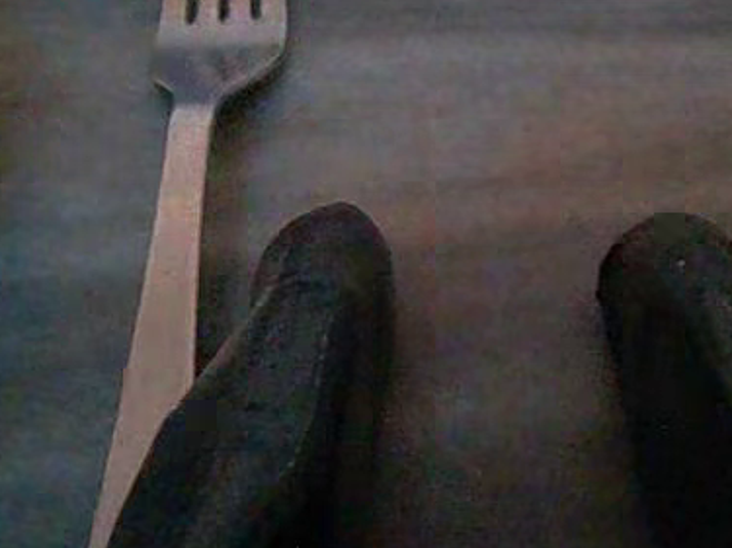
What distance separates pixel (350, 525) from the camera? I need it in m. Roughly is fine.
0.08 metres.

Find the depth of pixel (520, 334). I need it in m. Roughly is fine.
0.10 metres.

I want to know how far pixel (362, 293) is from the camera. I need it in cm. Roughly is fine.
9 centimetres.

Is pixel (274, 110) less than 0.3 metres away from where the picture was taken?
Yes.

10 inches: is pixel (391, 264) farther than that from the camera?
No.

